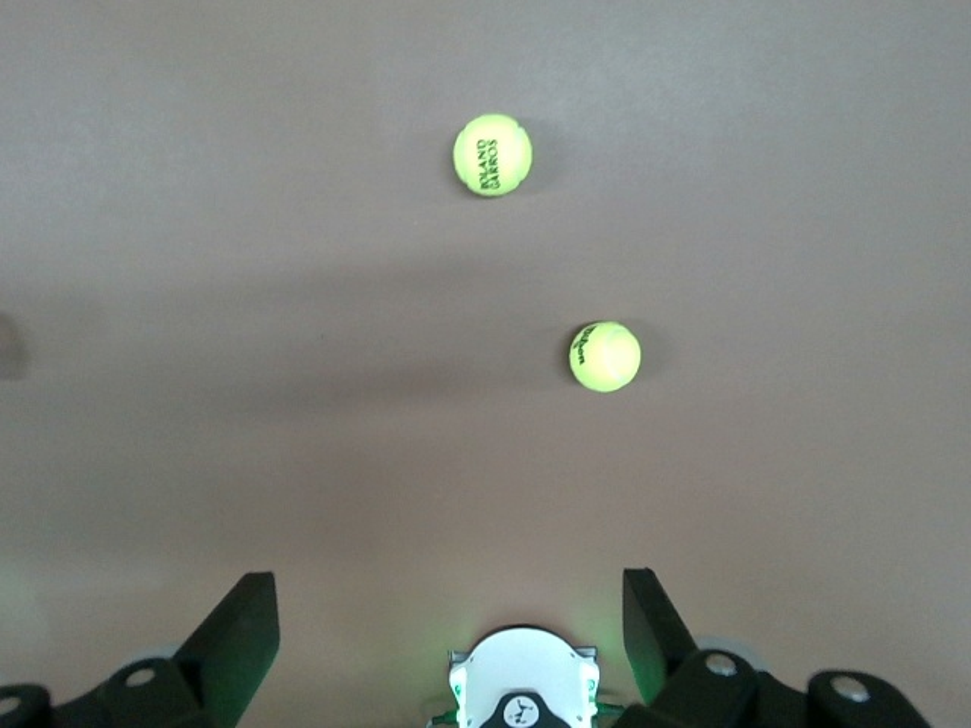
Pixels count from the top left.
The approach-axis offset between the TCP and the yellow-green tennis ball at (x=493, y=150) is 0.356 meters.
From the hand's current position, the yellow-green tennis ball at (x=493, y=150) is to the right.
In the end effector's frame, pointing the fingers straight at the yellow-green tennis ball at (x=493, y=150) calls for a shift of 0.018 meters right and 0.202 meters up.
